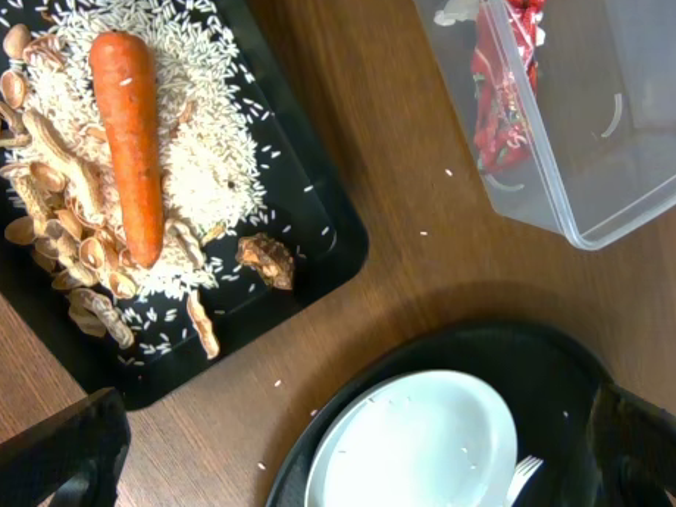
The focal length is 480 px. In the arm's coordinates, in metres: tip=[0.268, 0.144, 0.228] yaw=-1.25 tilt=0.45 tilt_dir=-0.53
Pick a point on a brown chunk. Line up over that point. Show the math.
Brown chunk: at (265, 254)
Going straight down, the gripper lands at: (238, 238)
Gap right in the image ~ 0.015 m
Gap up in the image ~ -0.009 m
Image right, in the arm's axes = (cos(yaw), sin(yaw)) = (cos(-1.25), sin(-1.25)) = (0.315, -0.949)
Image up, in the arm's axes = (-sin(yaw), cos(yaw)) = (0.949, 0.315)
Move = gap right * image right + gap up * image up = 0.015 * (0.315, -0.949) + (-0.009) * (0.949, 0.315) = (-0.004, -0.017) m
New position = tip + move = (0.268, 0.144) + (-0.004, -0.017) = (0.264, 0.127) m
Distance to move = sqrt((-0.004)**2 + (-0.017)**2) = 0.017 m
Lined up to begin with (within 0.02 m)? 0.017 < 0.02, so yes
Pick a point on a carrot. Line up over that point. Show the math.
Carrot: at (121, 56)
Going straight down, the gripper lands at: (238, 238)
Gap right in the image ~ -0.060 m
Gap up in the image ~ 0.103 m
Image right, in the arm's axes = (cos(yaw), sin(yaw)) = (cos(-1.25), sin(-1.25)) = (0.315, -0.949)
Image up, in the arm's axes = (-sin(yaw), cos(yaw)) = (0.949, 0.315)
Move = gap right * image right + gap up * image up = -0.060 * (0.315, -0.949) + 0.103 * (0.949, 0.315) = (0.079, 0.089) m
New position = tip + move = (0.268, 0.144) + (0.079, 0.089) = (0.347, 0.233) m
Distance to move = sqrt(0.079**2 + 0.089**2) = 0.119 m
Lined up to begin with (within 0.02 m)? 0.119 >= 0.02, so no
